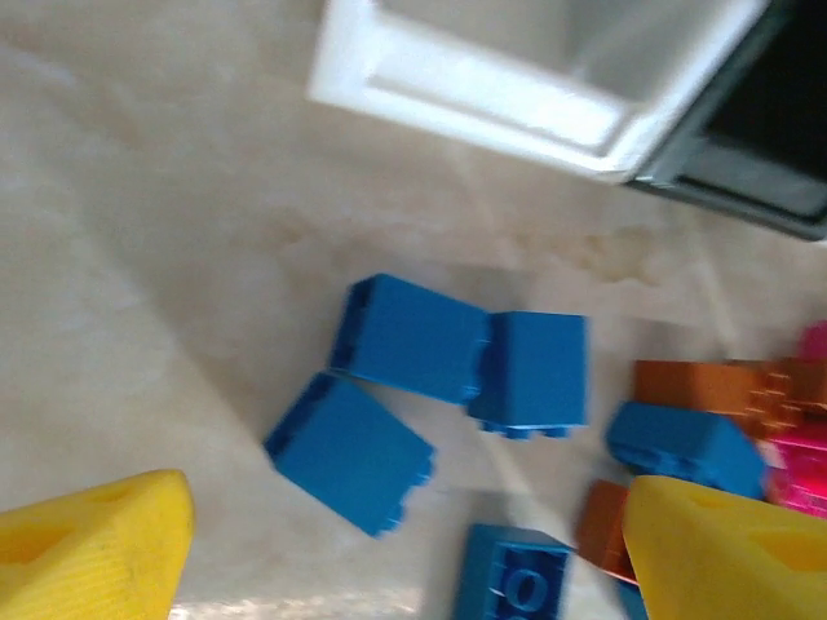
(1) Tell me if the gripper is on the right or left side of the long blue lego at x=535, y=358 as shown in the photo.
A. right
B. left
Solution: B
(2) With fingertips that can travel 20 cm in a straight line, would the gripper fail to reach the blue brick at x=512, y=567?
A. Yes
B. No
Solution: B
